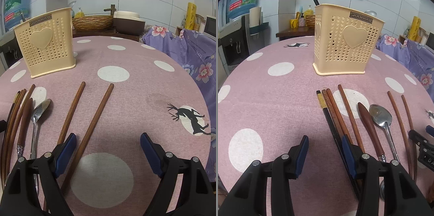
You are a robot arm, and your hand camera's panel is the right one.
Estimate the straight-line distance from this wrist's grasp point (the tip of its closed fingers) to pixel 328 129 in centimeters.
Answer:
1.6

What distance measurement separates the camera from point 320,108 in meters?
0.16

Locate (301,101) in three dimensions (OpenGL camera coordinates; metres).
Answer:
(-0.041, 0.011, -0.169)

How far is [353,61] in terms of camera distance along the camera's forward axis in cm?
21.2

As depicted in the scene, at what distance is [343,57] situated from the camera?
0.20 meters

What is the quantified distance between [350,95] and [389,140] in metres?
0.11

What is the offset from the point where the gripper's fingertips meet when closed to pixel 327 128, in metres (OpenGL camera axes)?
(0.003, 0.010, -0.013)

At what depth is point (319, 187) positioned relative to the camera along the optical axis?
3.59 inches

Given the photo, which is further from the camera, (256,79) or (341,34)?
(256,79)

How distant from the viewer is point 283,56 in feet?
0.91

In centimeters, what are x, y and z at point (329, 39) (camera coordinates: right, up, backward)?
(0.6, 12.5, -15.6)

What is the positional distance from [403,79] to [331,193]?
1.346 feet

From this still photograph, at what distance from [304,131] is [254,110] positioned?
3.89 inches

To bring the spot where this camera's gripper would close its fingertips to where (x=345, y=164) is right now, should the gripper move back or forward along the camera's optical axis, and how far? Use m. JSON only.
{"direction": "back", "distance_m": 0.019}

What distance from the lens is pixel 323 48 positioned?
0.558 ft

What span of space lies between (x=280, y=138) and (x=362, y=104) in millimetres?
136

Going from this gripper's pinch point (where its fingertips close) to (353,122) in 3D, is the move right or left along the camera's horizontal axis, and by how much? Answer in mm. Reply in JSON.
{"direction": "right", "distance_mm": 42}

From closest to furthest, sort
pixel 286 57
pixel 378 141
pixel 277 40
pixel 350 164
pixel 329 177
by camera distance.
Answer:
pixel 350 164, pixel 329 177, pixel 378 141, pixel 286 57, pixel 277 40

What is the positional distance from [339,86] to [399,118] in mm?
141

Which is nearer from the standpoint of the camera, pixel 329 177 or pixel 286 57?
pixel 329 177

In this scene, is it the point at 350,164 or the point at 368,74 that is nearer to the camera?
the point at 350,164

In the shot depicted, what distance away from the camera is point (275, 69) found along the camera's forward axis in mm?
225

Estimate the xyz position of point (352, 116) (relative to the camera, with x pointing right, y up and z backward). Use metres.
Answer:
(0.041, -0.013, -0.155)

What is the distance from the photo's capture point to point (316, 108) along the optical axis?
0.16 metres

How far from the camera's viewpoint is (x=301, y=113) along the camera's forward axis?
154 mm

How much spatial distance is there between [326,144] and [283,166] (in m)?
0.07

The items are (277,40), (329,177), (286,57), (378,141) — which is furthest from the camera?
(277,40)
